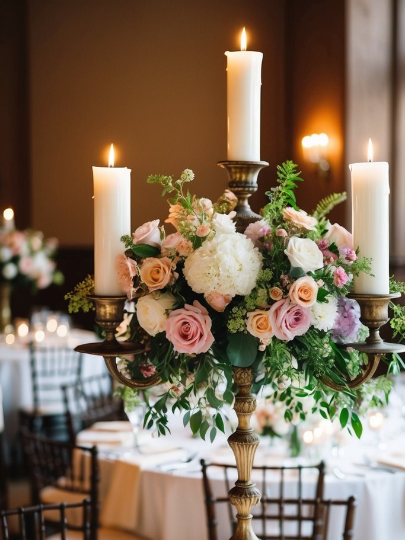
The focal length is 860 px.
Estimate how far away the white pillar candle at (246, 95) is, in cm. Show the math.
Edges: (243, 28), (243, 161)
True size ≈ 22.8 cm
Size in pixels = 161 − 28 = 133 px
Distance = focal length × true size ÷ size in pixels = 860 × 22.8 ÷ 133 = 147.4 cm
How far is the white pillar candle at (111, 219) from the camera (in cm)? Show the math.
Edges: (111, 144), (111, 296)
True size ≈ 25.6 cm
Size in pixels = 296 − 144 = 152 px
Distance = focal length × true size ÷ size in pixels = 860 × 25.6 ÷ 152 = 144.8 cm
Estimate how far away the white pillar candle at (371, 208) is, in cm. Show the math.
Edges: (369, 140), (369, 294)
True size ≈ 25.0 cm
Size in pixels = 294 − 140 = 154 px
Distance = focal length × true size ÷ size in pixels = 860 × 25.0 ÷ 154 = 139.6 cm
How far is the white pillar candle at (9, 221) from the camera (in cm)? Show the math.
Edges: (8, 207), (9, 231)
True size ≈ 19.9 cm
Size in pixels = √((9 − 8)² + (231 − 207)²) = 24 px
Distance = focal length × true size ÷ size in pixels = 860 × 19.9 ÷ 24 = 713.1 cm
